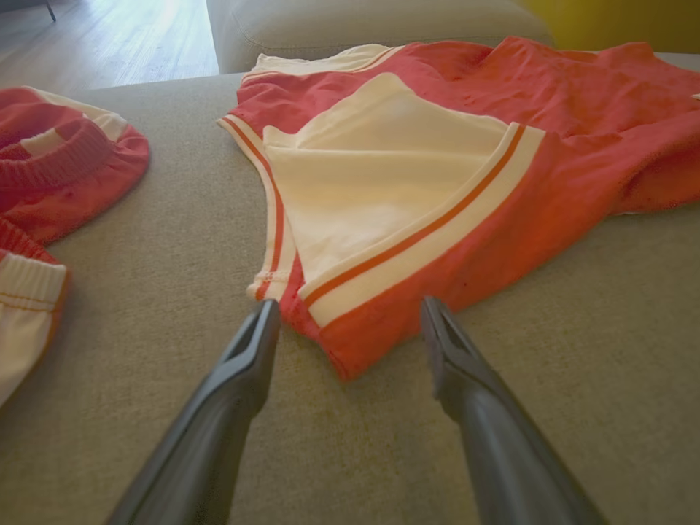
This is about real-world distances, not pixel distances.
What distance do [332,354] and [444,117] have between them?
0.127 m

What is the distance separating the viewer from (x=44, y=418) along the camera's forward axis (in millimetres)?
111

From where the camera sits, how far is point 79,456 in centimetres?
10.5

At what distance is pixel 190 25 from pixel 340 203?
2.044m

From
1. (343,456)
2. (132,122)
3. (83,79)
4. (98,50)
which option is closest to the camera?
(343,456)

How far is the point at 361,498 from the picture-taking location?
4.05 inches

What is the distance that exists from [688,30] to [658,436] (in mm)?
792

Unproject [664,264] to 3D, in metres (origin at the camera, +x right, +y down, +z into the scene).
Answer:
(0.147, 0.001, 0.163)

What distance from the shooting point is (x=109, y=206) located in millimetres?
180

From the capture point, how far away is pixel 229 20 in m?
0.616

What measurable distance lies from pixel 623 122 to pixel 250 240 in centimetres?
24.4

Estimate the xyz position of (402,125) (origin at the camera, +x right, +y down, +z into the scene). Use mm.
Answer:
(25, -66, 174)

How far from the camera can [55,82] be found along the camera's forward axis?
123.0cm

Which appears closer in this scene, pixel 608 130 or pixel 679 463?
pixel 679 463

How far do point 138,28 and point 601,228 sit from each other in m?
2.176

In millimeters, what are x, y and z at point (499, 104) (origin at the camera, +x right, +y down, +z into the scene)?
(102, -109, 248)

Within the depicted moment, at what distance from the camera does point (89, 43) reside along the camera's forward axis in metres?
1.526

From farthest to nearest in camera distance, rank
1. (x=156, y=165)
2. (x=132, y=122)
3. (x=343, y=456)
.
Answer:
(x=132, y=122)
(x=156, y=165)
(x=343, y=456)

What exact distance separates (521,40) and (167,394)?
361 millimetres

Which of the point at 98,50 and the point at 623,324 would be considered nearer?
the point at 623,324

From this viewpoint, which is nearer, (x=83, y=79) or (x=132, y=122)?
(x=132, y=122)

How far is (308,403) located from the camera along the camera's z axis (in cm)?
11.8

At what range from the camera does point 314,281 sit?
12.2cm
